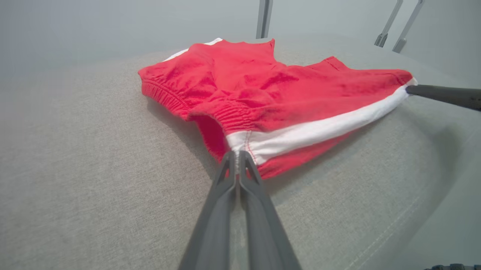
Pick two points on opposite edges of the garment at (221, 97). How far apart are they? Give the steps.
Actual size: about 24.0 cm
Edges: (141, 78), (355, 129)
Apparent size = sqrt((355 - 141)^2 + (129 - 78)^2) = 220 px
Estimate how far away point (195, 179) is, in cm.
16.1
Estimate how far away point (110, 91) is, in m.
0.240
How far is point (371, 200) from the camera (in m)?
0.173
